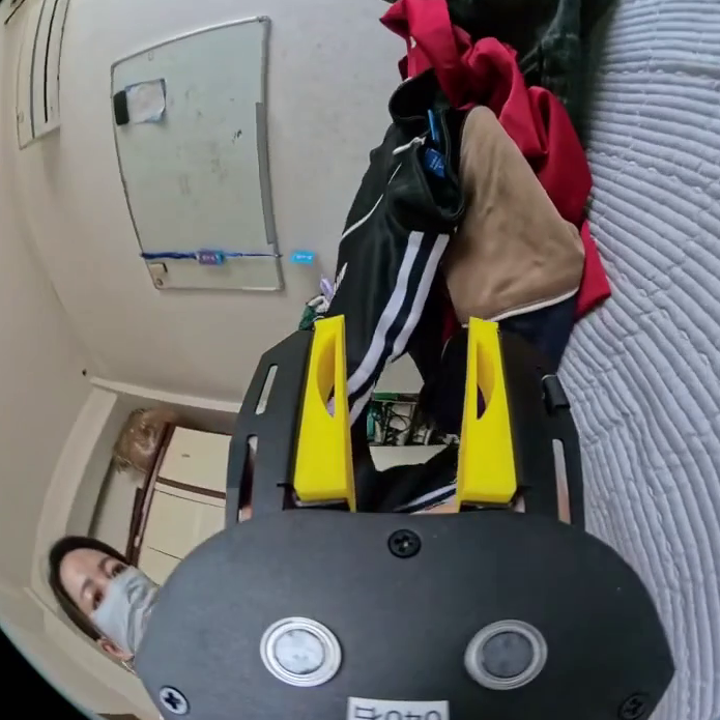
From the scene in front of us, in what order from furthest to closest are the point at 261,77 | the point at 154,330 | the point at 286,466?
the point at 154,330, the point at 261,77, the point at 286,466

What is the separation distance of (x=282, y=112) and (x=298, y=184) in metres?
0.31

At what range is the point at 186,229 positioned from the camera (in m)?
1.26

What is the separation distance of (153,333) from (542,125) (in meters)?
2.38

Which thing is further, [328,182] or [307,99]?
[328,182]

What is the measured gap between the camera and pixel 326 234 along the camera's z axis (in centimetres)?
124.9

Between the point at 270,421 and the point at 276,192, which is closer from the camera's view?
the point at 270,421

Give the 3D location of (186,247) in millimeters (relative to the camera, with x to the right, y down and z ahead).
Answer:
(-938, -554, 1335)

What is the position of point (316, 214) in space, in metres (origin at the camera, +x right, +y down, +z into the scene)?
(-0.209, -0.628, 1.178)

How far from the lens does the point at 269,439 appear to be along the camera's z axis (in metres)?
0.08

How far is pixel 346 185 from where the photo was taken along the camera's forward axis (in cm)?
106.4

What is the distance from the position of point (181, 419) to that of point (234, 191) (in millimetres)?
2113

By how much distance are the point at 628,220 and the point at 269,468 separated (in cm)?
27.8

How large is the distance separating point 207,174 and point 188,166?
0.11 meters

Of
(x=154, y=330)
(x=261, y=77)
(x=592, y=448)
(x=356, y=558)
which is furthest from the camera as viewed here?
(x=154, y=330)

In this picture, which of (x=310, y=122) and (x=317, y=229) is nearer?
(x=310, y=122)

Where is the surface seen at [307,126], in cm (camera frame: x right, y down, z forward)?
(-24.0, -87.1, 88.3)

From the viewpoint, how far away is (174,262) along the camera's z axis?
1.41 metres

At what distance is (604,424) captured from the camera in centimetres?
18.9

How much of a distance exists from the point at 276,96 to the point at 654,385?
131.0cm

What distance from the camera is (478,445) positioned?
6.9 centimetres

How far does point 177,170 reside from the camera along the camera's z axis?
102.2cm

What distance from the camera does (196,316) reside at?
1.71 metres
